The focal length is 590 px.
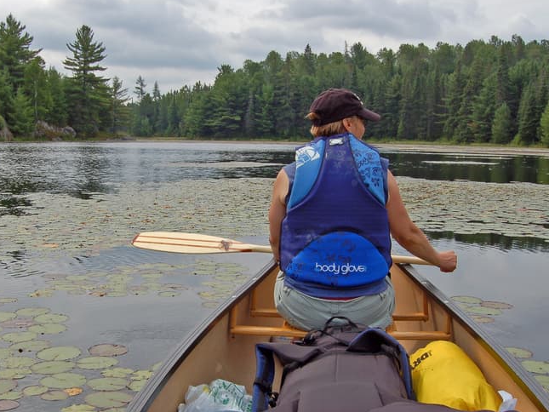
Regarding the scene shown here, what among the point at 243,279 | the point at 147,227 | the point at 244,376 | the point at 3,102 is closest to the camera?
the point at 244,376

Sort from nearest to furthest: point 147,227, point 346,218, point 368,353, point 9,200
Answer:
1. point 368,353
2. point 346,218
3. point 147,227
4. point 9,200

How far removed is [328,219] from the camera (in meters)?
2.65

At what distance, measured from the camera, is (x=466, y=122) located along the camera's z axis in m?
73.7

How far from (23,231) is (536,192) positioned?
10.7 metres

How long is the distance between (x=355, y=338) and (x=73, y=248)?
5.17 m

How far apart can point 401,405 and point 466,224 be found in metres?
7.57

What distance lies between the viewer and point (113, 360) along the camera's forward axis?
365cm

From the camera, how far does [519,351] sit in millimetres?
3991

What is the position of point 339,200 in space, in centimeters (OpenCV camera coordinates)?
(29, -2, 263)

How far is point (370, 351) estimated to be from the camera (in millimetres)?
2247

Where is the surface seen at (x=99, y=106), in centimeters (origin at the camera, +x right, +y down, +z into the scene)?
(-2185, -1234, 7378)

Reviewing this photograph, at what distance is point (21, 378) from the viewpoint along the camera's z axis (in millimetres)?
3293

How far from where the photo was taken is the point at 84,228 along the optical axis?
801 cm

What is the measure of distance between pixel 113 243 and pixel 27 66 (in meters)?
67.3

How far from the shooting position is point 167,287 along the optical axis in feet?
17.6

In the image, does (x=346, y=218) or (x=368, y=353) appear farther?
(x=346, y=218)

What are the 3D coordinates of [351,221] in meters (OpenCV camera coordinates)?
(0.34, 0.07, 2.65)

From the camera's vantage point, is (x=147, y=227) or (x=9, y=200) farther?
(x=9, y=200)

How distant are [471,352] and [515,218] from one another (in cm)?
719

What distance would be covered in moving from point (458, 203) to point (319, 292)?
8918mm

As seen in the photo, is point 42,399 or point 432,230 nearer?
point 42,399

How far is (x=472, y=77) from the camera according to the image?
75.8m
